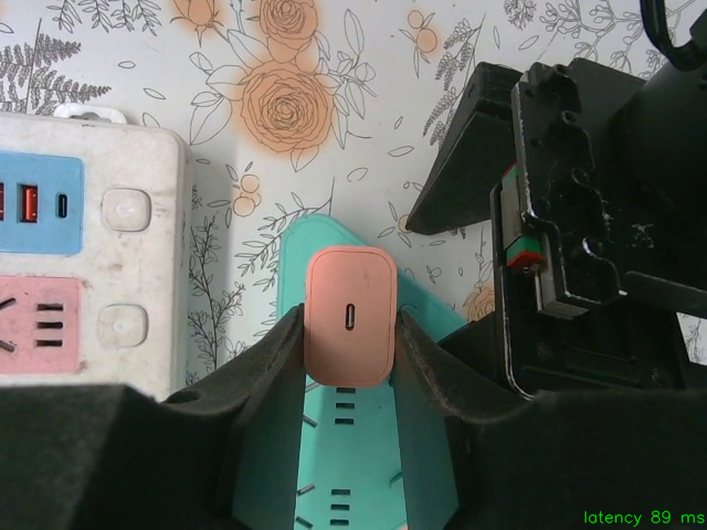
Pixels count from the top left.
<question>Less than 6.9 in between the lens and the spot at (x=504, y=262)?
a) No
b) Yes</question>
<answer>b)</answer>
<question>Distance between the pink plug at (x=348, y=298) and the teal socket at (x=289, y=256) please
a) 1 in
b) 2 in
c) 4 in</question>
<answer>b)</answer>
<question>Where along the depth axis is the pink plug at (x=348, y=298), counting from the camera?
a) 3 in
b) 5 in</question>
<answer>b)</answer>
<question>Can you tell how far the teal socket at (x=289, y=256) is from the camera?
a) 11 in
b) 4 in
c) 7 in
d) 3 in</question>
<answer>c)</answer>
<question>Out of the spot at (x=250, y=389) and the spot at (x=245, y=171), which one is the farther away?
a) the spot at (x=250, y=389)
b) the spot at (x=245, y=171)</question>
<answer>b)</answer>
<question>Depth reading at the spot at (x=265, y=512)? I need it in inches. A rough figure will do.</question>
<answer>3 in</answer>
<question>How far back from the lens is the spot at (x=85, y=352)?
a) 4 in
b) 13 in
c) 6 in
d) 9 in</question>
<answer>c)</answer>
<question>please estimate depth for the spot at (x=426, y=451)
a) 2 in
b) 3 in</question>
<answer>b)</answer>
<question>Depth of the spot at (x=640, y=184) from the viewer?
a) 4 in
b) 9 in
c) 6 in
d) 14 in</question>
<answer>a)</answer>
